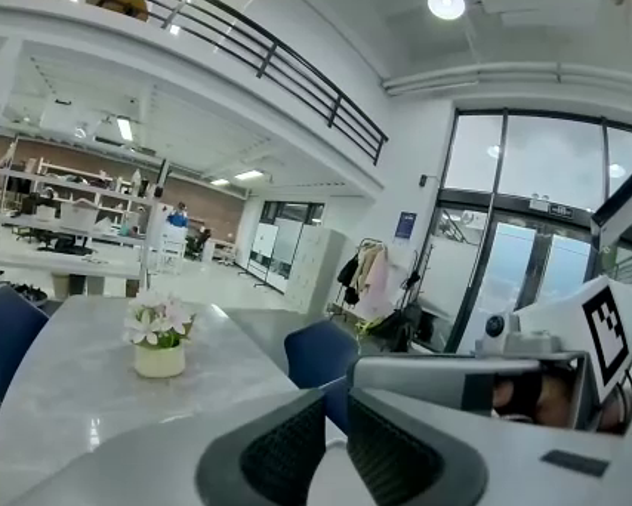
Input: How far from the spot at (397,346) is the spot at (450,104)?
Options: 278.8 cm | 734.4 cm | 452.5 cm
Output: 452.5 cm
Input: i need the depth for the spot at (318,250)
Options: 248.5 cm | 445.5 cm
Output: 445.5 cm
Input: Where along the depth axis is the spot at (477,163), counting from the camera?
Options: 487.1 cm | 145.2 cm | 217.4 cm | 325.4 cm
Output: 325.4 cm
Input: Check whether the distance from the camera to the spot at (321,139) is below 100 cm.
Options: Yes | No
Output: No
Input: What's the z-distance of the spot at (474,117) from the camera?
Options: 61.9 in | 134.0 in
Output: 134.0 in
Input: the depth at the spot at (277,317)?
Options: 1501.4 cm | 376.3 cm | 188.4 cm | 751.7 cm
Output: 376.3 cm
